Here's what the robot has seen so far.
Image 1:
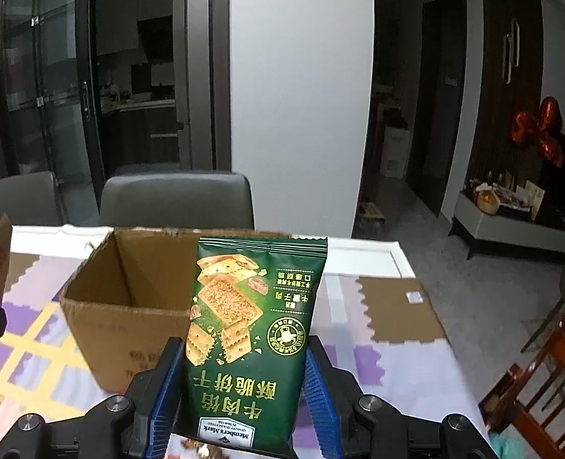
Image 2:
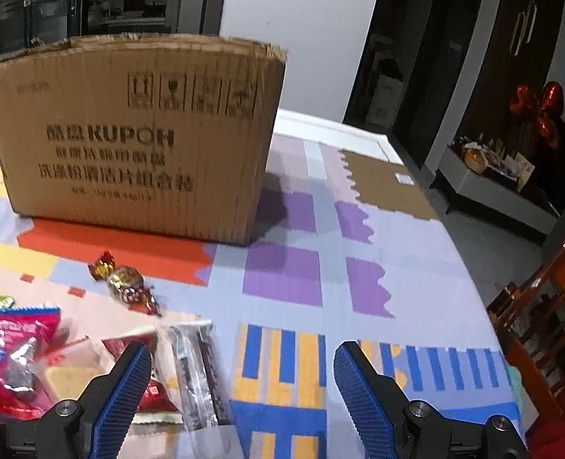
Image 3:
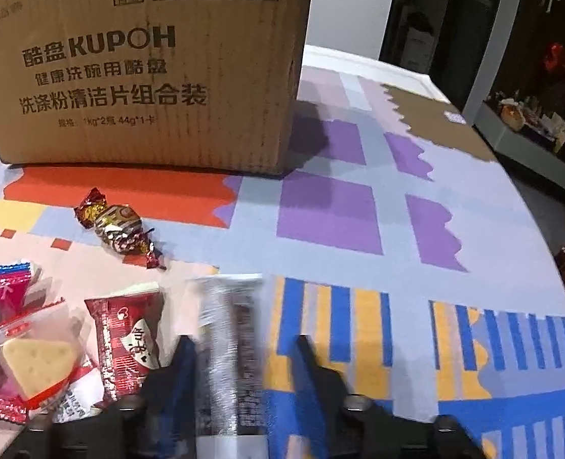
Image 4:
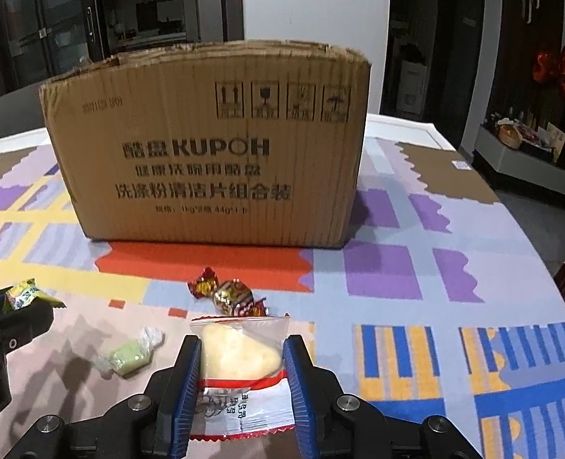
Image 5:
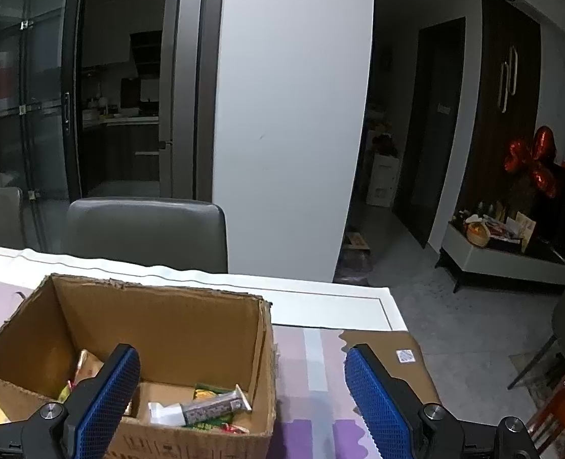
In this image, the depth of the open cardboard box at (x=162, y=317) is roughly 29 cm.
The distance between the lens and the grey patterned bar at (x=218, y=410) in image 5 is 28 cm.
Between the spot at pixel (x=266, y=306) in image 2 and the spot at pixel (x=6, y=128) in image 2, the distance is 25 cm.
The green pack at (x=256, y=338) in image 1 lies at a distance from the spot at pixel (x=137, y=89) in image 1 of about 402 cm.
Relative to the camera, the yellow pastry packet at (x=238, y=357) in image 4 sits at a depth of 11 cm.
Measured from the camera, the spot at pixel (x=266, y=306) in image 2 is 22 cm away.
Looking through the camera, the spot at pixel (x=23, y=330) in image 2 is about 13 cm away.
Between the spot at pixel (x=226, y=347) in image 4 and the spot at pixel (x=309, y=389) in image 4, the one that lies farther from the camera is the spot at pixel (x=226, y=347) in image 4.
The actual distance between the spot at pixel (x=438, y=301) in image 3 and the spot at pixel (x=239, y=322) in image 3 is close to 11 cm.
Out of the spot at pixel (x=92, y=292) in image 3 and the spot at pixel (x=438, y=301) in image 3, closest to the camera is the spot at pixel (x=92, y=292) in image 3.
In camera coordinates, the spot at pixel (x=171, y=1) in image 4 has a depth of 271 cm.
